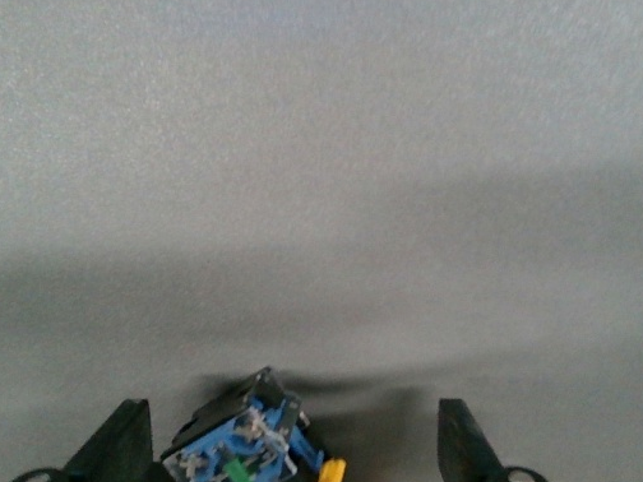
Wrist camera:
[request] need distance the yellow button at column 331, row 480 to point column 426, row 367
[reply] 4.5 centimetres
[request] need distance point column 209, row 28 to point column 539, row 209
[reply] 11.2 centimetres
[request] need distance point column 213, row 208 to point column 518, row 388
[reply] 11.3 centimetres
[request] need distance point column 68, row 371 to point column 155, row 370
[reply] 3.0 centimetres
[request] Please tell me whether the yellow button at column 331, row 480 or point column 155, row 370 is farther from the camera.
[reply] point column 155, row 370
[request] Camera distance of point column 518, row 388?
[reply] 15.8 centimetres
